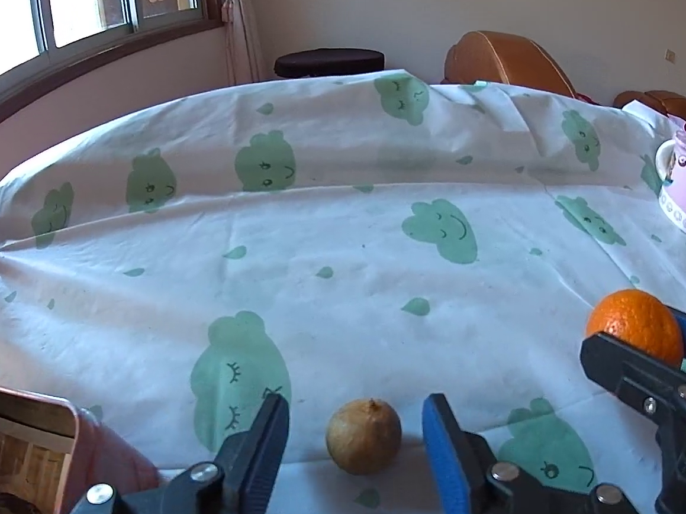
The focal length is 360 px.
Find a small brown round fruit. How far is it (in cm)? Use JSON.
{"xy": [363, 437], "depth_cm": 10.4}
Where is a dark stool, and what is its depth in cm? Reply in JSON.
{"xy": [313, 63], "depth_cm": 147.7}
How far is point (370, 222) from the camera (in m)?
0.214
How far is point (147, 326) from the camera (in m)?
0.158
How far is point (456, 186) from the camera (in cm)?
24.6
